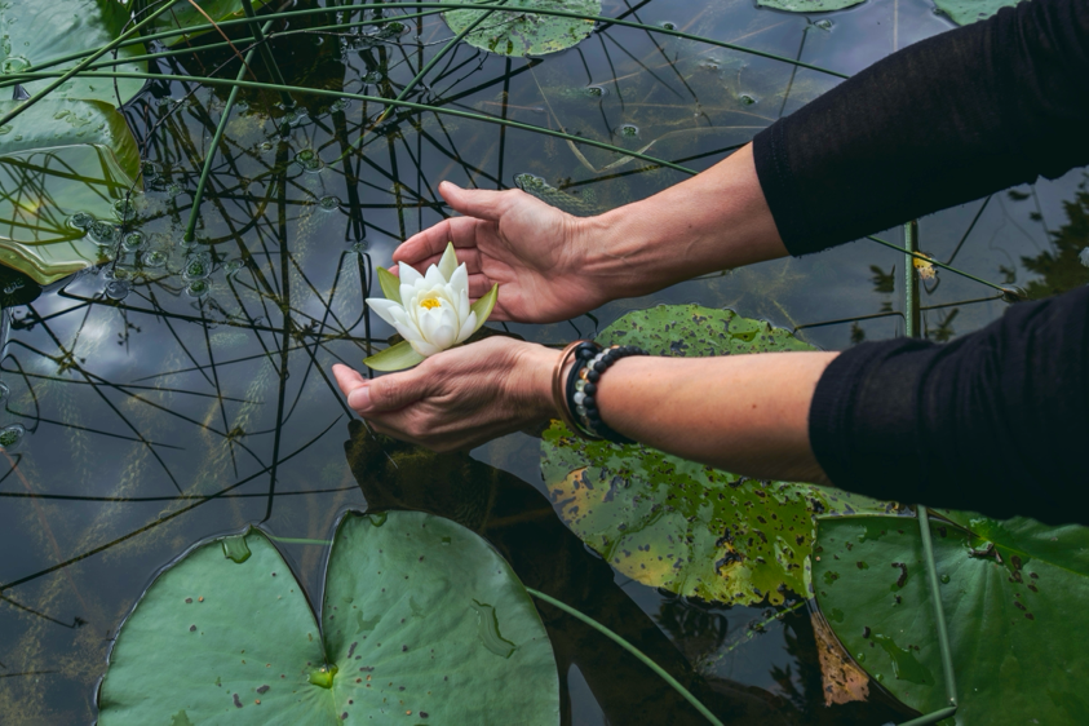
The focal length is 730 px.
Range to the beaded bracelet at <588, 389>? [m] About 0.488 meters.
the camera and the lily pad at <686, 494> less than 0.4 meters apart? No.
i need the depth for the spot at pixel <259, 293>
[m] About 0.723 meters.
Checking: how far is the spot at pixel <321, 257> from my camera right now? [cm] About 74.6 centimeters.
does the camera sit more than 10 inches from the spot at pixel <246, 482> Yes.
